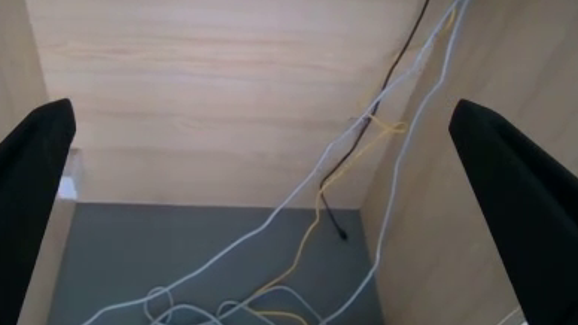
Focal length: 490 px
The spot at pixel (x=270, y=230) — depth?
About 43.4 in.
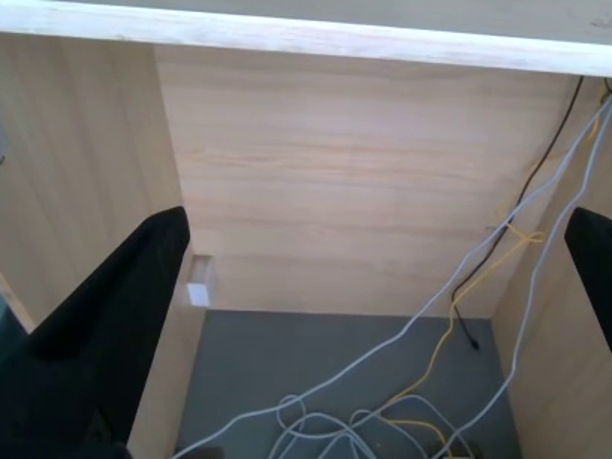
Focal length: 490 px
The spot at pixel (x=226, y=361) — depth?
About 41.4 in.
